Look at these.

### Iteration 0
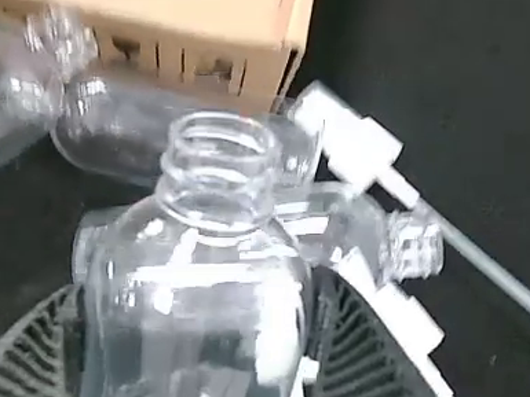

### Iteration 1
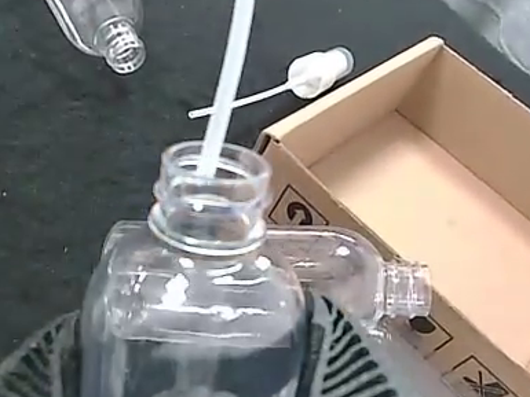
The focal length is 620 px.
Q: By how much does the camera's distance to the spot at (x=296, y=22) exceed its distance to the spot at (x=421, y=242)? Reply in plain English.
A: 7.0 cm, approximately.
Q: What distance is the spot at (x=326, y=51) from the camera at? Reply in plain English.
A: I'd estimate 37.8 cm.
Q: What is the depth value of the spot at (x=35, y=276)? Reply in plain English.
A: The spot at (x=35, y=276) sits about 22.4 cm away.
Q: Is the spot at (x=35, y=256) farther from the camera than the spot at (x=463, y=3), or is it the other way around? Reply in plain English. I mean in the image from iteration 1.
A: The spot at (x=463, y=3).
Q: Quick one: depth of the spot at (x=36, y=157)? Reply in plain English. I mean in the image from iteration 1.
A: Maybe 25.4 cm.
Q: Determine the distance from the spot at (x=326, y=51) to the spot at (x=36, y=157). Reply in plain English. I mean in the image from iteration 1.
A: About 19.3 cm.
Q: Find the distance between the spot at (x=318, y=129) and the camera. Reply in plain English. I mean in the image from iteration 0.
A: 22.3 cm, roughly.
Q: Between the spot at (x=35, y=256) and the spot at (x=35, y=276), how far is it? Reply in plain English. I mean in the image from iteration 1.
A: roughly 0.9 cm
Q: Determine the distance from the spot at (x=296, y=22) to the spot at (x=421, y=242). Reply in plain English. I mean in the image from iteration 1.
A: About 15.7 cm apart.
